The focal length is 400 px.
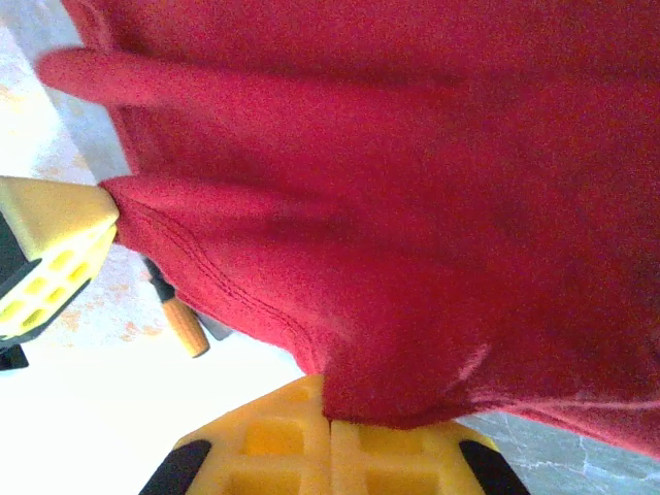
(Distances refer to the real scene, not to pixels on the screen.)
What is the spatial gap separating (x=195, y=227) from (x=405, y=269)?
0.271 ft

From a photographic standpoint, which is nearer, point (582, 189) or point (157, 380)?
point (582, 189)

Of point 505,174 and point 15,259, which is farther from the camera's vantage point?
point 15,259

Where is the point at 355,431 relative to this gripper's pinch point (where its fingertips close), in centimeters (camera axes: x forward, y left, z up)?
(-2.7, -0.3, 0.4)

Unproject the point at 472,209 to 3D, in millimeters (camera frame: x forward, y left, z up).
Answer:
(96, -33, 8)

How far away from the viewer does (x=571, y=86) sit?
0.249ft

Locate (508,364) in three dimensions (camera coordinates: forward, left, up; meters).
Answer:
(0.084, -0.037, -0.025)

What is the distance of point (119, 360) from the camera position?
0.46 m

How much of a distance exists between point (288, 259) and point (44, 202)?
0.10 m

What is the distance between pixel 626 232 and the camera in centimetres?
7.8

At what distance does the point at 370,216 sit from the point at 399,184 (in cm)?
1.2

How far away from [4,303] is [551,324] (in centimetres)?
17.1

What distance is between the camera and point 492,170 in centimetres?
9.1

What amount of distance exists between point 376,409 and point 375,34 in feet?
0.28

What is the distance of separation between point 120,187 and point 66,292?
5.1 centimetres

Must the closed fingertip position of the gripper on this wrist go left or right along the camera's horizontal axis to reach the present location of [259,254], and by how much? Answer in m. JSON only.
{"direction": "left", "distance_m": 0.023}

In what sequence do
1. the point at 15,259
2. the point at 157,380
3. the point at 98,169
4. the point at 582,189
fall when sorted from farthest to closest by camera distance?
the point at 157,380 → the point at 98,169 → the point at 15,259 → the point at 582,189

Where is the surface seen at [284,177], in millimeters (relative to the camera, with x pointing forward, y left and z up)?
(129, 16, 21)

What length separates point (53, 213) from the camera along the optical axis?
0.489 feet

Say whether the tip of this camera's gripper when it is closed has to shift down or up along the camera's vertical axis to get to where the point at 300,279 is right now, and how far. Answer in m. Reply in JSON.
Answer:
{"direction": "up", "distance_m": 0.025}

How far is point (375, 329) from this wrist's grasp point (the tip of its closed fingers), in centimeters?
1.8

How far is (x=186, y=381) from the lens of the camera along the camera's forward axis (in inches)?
20.35

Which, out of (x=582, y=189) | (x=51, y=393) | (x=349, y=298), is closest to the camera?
(x=582, y=189)

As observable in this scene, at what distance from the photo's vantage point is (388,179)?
0.11 metres

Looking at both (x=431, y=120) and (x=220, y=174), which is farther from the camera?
(x=220, y=174)

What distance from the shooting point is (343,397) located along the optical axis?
0.256ft

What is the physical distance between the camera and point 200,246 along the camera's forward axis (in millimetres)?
144
